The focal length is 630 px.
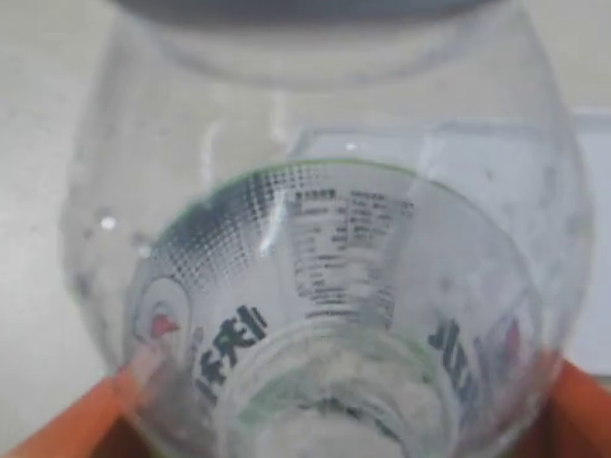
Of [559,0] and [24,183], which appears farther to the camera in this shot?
[559,0]

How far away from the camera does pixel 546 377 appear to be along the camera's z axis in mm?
96

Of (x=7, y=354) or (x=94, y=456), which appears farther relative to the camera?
(x=7, y=354)

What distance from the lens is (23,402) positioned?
0.382 m

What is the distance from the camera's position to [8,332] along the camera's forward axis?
406 millimetres

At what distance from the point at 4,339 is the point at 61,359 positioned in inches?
1.61

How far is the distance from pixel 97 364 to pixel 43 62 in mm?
276

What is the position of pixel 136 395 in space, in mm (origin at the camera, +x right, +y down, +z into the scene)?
(-26, 25, 98)

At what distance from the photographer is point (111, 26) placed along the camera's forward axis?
54.8 centimetres

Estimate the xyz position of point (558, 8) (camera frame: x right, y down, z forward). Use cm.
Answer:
(21.8, -19.0, 53.3)

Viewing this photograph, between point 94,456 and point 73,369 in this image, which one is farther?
point 73,369

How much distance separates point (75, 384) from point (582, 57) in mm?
445

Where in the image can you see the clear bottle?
[326,297]

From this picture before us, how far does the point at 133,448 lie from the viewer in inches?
3.80

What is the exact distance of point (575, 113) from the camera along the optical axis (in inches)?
18.47

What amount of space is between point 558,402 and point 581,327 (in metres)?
0.325

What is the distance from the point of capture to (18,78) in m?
0.524

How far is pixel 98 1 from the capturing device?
0.569 m
